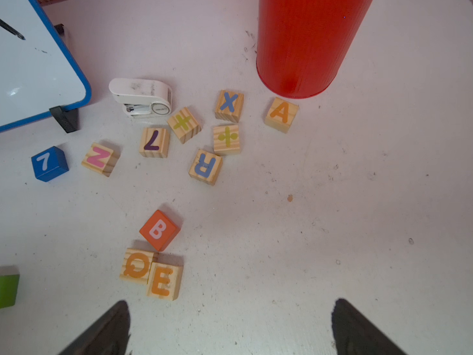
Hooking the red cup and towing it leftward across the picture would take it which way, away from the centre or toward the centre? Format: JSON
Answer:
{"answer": "toward the centre"}
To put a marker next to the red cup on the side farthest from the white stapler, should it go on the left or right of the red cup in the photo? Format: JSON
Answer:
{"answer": "right"}
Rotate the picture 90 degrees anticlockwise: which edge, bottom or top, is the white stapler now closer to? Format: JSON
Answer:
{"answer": "bottom"}
